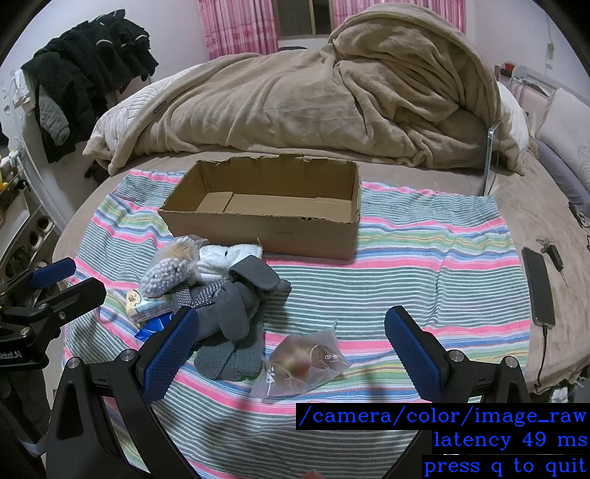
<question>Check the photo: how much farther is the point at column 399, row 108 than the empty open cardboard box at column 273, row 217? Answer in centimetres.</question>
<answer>Roughly 16.0 centimetres.</answer>
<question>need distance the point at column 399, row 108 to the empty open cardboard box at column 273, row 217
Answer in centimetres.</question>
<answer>That's roughly 39.8 centimetres.</answer>
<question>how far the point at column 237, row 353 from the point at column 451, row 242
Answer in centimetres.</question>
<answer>Roughly 30.7 centimetres in a straight line.</answer>
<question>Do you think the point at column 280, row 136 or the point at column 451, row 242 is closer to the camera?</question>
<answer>It's the point at column 451, row 242.</answer>
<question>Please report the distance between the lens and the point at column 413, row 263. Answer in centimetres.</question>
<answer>Roughly 24.1 centimetres from the viewpoint.</answer>
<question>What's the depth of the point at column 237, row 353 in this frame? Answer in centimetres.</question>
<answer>Roughly 19.6 centimetres from the viewpoint.</answer>
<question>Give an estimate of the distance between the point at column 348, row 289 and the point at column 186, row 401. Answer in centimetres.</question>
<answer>~20.3 centimetres</answer>
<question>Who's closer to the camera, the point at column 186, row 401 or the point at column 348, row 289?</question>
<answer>The point at column 186, row 401 sits closer.</answer>
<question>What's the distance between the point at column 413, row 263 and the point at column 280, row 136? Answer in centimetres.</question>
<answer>About 39.7 centimetres, straight-line.</answer>
